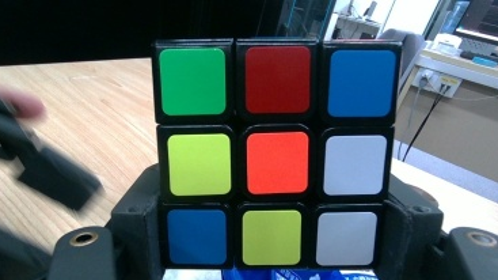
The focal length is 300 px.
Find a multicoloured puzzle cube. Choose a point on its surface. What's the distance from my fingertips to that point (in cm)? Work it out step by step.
Where the fingertips would meet: at (261, 180), depth ≈ 11.2 cm
Multicoloured puzzle cube: at (276, 105), depth ≈ 6.8 cm
Forward = object depth - fingertip depth = 6.8 - 11.2 = -4.4 cm
Right of the fingertips ≈ 0.0 cm
Down from the fingertips ≈ -2.0 cm
Straight-line distance = √(forward² + right² + down²) = √((-4.4)² + 0.0² + (-2.0)²) = 4.8 cm
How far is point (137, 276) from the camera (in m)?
0.070
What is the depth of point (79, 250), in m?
0.060
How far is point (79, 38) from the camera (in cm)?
106.6
